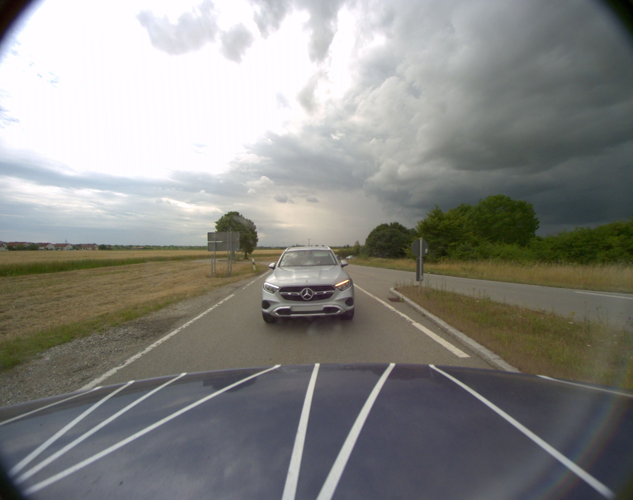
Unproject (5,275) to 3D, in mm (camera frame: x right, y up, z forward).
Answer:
(-20625, -1538, 14688)

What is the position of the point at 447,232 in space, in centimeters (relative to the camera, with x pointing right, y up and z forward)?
(1348, 205, 2309)

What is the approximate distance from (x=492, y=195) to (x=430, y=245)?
10035 millimetres

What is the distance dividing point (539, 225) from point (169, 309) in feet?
115

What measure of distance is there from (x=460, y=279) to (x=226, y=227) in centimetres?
3290

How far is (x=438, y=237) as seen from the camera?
969 inches

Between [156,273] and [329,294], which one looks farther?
[156,273]

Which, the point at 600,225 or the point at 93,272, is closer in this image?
the point at 93,272

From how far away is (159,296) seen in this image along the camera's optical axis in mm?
8937

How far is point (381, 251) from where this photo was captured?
41.1 meters

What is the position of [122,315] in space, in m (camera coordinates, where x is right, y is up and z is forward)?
(-5.45, -1.76, 6.20)

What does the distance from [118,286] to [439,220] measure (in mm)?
27685

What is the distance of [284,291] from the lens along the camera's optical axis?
13.3 ft

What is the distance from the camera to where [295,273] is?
5.21m

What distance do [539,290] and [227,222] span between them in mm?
36695

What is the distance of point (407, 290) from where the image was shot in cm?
782

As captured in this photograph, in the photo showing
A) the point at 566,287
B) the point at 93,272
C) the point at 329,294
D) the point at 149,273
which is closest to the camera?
the point at 329,294

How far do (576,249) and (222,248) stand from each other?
85.8 feet

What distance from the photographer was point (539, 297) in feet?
24.7

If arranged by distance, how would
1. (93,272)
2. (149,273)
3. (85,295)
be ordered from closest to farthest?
(85,295), (149,273), (93,272)

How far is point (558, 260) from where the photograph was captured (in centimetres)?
1752

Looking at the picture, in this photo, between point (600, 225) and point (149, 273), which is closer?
point (149, 273)

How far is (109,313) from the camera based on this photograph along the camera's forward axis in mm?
6501
